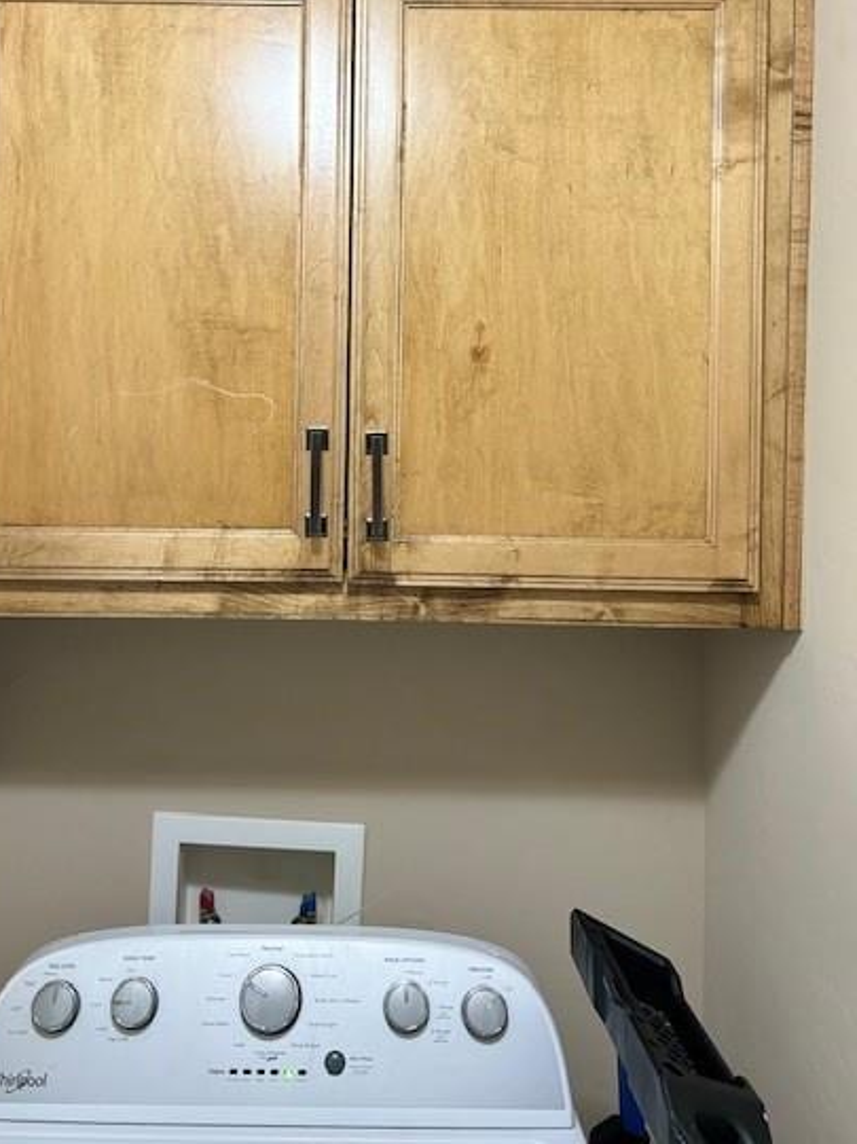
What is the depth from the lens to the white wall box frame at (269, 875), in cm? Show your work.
Edge pixels: (150, 867), (364, 875)
True size across the view ≈ 28.0 cm
Apparent size = √((364 − 150)² + (875 − 867)²) = 214 px
Focal length ≈ 1140 px
Depth = focal length × true size ÷ apparent size = 1140 × 28.0 ÷ 214 = 149.2 cm
